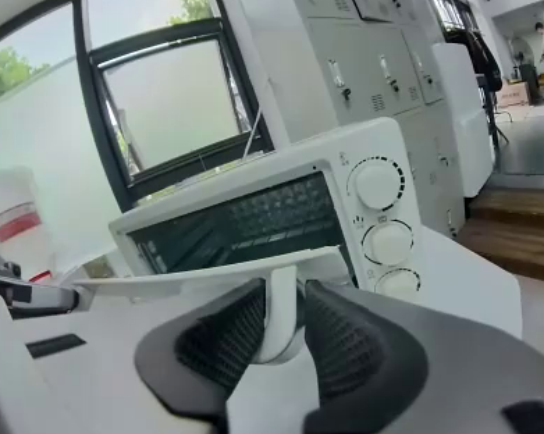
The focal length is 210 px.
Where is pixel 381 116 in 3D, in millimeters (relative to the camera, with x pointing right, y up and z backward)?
(440, 390, -711)

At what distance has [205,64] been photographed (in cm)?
114.0

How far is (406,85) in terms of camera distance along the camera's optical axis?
734 mm

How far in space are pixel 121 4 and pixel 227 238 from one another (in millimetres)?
1715

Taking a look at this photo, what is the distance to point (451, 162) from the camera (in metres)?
0.944

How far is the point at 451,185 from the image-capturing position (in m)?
0.978

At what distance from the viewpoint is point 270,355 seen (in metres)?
0.109

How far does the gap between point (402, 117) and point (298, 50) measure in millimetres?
533

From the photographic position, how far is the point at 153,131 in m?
1.145

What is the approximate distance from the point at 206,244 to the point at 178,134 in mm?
1011

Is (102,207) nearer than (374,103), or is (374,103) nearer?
(374,103)

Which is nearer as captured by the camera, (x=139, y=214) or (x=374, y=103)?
(x=139, y=214)

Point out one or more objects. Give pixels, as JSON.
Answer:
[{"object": "door handle", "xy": [281, 320]}]

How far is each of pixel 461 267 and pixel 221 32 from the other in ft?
5.320

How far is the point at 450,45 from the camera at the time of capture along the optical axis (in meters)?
0.777

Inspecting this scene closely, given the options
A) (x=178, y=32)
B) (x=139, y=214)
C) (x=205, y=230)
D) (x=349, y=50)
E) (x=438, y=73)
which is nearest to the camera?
(x=139, y=214)

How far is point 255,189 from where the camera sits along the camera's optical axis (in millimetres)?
219

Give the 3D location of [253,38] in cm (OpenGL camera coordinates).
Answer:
(-10.9, 92.3, -85.8)
